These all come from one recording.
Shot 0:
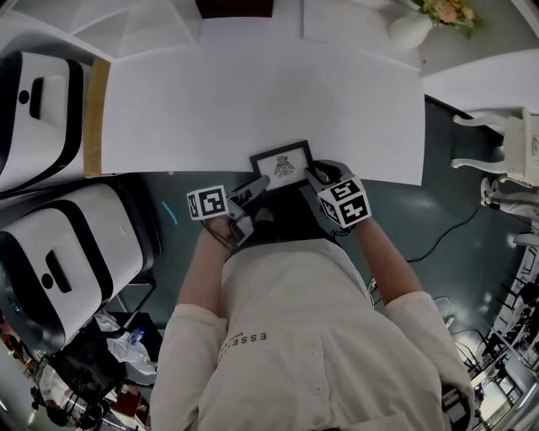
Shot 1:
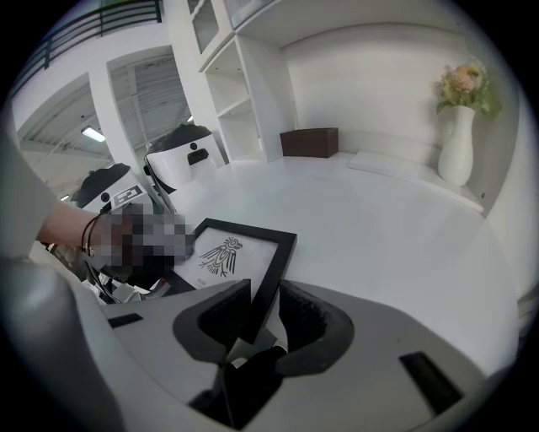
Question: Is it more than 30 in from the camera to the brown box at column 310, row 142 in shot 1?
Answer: no

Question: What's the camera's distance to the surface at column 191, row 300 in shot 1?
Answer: roughly 2.4 in

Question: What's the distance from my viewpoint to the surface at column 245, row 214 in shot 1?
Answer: roughly 9.2 in

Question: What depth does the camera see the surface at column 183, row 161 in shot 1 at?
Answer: roughly 28.5 in

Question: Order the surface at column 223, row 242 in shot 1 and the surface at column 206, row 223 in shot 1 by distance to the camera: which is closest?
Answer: the surface at column 223, row 242 in shot 1

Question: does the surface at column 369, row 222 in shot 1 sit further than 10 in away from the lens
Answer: no

